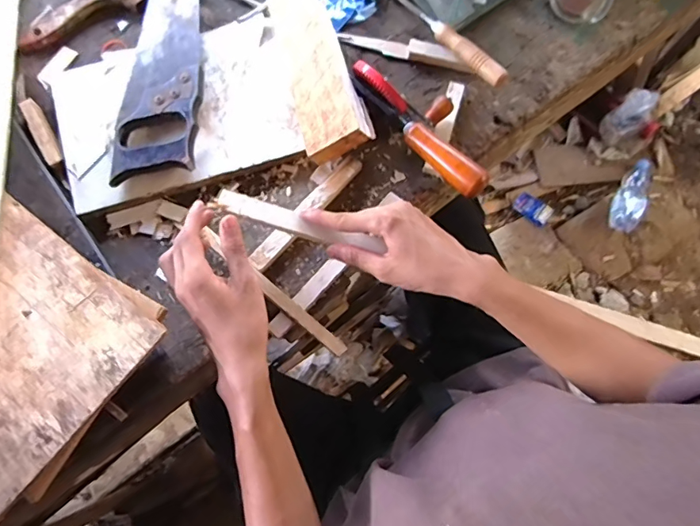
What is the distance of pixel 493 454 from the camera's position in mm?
356

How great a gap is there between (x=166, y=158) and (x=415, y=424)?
428mm

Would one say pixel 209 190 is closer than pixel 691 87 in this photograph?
Yes

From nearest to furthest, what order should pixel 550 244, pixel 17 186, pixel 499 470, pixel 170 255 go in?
1. pixel 499 470
2. pixel 170 255
3. pixel 17 186
4. pixel 550 244

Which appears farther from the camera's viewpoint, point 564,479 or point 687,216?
point 687,216

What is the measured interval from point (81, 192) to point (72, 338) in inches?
8.17

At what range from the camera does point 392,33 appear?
615mm

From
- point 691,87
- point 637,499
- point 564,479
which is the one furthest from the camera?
point 691,87

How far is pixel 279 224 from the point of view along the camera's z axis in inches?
17.81

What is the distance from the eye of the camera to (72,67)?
579mm

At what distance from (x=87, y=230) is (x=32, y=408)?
211mm

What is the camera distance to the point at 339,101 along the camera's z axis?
0.501 meters

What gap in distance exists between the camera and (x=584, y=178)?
4.543 feet

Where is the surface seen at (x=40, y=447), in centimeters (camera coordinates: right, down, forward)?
(-24.4, 14.4, 37.3)

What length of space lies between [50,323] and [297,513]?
0.266 m

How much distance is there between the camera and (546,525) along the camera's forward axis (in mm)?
249

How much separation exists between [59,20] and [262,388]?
1.794 feet

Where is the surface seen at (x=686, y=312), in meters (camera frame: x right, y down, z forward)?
(0.914, 0.132, 1.258)

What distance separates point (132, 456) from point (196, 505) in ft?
0.622

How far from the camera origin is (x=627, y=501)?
23.8 centimetres

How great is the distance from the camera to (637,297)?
130.3 centimetres

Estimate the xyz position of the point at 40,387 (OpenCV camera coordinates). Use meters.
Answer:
(-0.253, 0.101, 0.386)

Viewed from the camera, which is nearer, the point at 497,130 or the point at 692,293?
the point at 497,130
